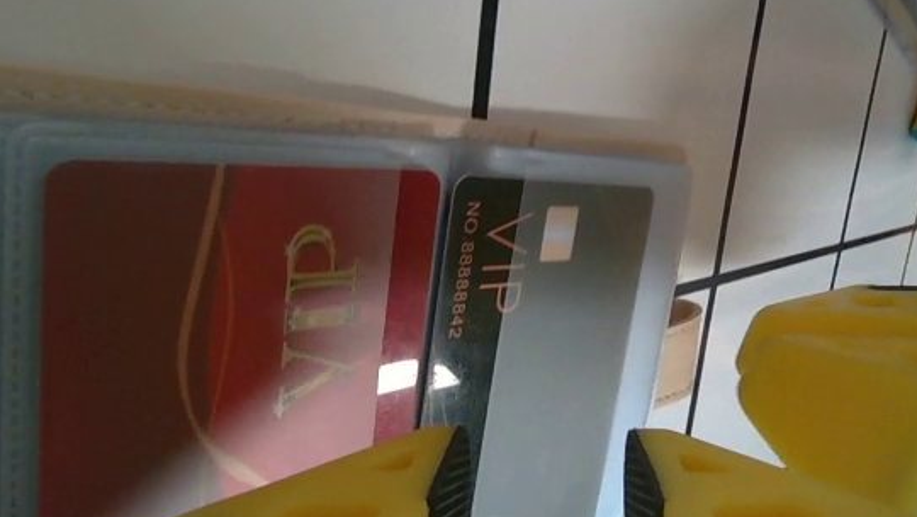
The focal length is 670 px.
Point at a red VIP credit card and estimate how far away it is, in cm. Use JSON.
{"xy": [233, 320], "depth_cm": 9.3}
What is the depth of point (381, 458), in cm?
7.9
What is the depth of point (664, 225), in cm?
16.0
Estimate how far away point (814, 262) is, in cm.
26.1
